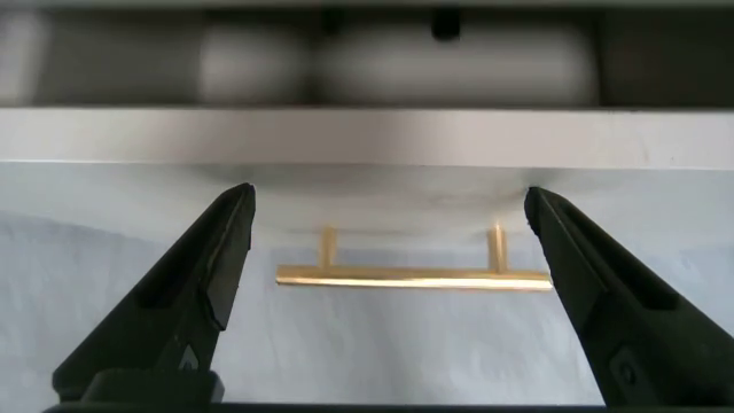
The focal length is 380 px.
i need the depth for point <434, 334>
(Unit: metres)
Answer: 0.640 m.
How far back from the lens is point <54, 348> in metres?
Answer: 0.689 m.
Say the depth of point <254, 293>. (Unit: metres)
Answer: 0.687 m.
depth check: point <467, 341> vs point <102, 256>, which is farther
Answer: Point <102, 256>.
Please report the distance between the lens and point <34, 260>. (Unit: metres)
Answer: 0.732 m.
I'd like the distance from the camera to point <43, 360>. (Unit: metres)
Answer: 0.684 m.
